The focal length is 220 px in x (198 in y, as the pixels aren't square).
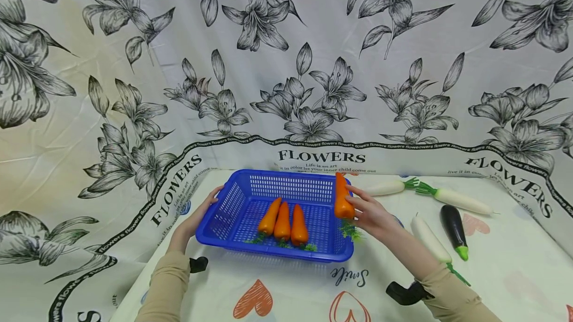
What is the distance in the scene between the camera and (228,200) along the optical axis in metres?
0.608

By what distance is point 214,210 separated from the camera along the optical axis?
0.549 metres

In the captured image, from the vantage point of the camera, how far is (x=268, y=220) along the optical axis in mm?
587

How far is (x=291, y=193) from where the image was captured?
2.249ft

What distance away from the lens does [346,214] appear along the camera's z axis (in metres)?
0.437

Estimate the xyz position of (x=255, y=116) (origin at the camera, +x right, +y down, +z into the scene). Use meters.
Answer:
(-0.096, -0.154, 0.683)

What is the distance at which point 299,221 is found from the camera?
580mm

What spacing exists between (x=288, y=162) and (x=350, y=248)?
42.6 centimetres

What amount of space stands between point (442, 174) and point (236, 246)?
28.43 inches

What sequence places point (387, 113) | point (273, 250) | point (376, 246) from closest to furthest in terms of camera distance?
1. point (273, 250)
2. point (376, 246)
3. point (387, 113)

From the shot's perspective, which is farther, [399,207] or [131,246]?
[399,207]

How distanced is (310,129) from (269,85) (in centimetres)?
18.3

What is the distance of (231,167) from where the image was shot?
0.837 meters

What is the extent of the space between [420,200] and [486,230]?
0.551ft

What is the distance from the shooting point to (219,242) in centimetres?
47.0

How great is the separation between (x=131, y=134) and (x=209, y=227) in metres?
0.310

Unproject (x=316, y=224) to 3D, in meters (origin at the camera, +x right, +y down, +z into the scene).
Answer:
(0.084, 0.196, 0.606)

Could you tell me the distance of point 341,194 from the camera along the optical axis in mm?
476

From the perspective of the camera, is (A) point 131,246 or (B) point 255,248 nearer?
(B) point 255,248

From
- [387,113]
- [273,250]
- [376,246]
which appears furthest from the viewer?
[387,113]

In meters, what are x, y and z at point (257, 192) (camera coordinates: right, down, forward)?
(-0.092, 0.112, 0.697)

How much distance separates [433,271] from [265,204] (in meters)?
0.461
